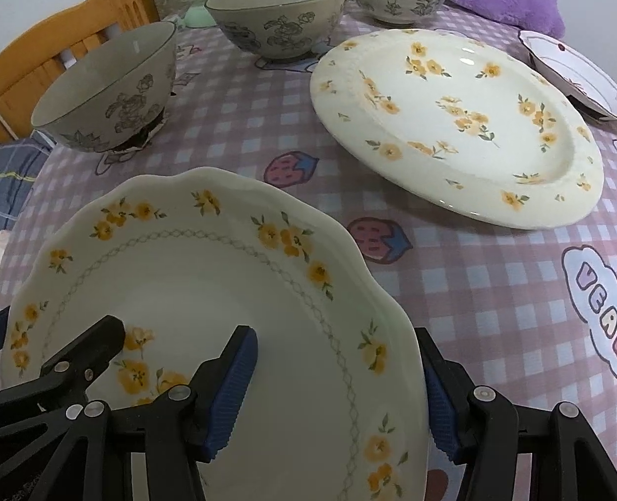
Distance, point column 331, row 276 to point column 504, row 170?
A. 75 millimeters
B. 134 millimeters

B

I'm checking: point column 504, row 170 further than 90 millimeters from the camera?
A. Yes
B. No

A

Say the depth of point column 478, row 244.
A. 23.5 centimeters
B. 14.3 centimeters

B

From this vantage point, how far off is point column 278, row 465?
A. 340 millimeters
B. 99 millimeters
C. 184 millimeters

B

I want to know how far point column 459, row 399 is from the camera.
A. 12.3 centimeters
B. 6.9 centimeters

B

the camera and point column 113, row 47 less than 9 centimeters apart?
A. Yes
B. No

B

